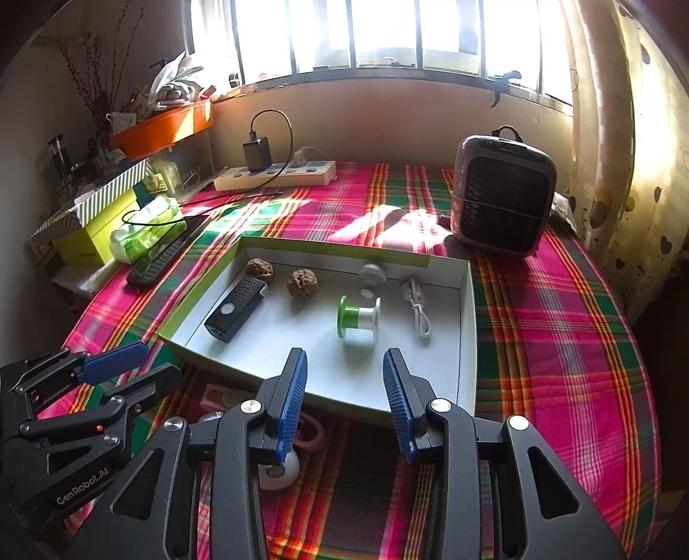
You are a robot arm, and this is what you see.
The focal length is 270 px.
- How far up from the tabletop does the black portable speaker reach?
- About 132 mm.
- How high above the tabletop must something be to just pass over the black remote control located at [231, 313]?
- About 25 mm.
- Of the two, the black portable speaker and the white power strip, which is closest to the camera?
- The black portable speaker.
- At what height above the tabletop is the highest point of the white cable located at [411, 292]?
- About 20 mm.
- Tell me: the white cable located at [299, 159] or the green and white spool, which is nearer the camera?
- The green and white spool.
